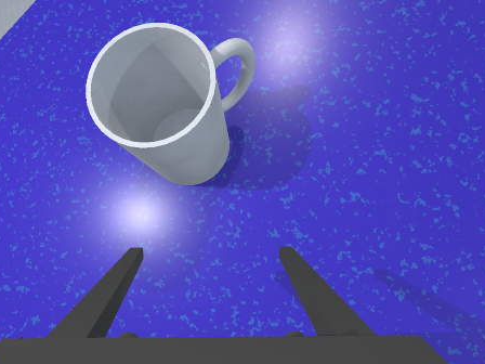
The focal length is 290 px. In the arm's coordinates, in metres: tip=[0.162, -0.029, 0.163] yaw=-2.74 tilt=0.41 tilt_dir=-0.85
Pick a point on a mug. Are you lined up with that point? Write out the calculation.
Mug: at (167, 96)
Going straight down, the gripper lands at: (229, 246)
Offset right in the image ~ -0.050 m
Offset up in the image ~ 0.125 m
Image right, in the arm's axes = (cos(yaw), sin(yaw)) = (cos(-2.74), sin(-2.74)) = (-0.920, -0.391)
Image up, in the arm's axes = (-sin(yaw), cos(yaw)) = (0.391, -0.920)
Move = offset right * image right + offset up * image up = -0.050 * (-0.920, -0.391) + 0.125 * (0.391, -0.920) = (0.095, -0.095) m
New position = tip + move = (0.162, -0.029) + (0.095, -0.095) = (0.257, -0.124) m
Distance to move = sqrt(0.095**2 + (-0.095)**2) = 0.134 m
Lined up (within 0.02 m)? 0.134 >= 0.02, so no
